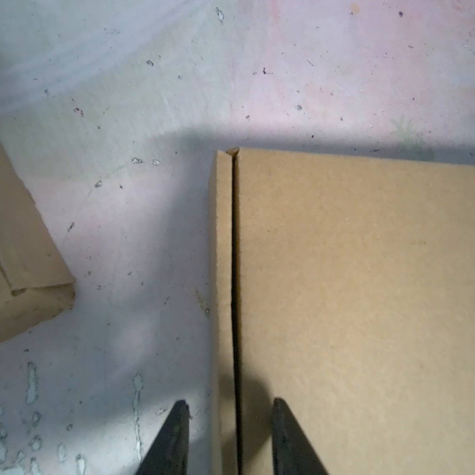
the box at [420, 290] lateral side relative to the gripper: right
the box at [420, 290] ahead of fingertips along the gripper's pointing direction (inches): 1.4
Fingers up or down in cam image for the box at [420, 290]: up
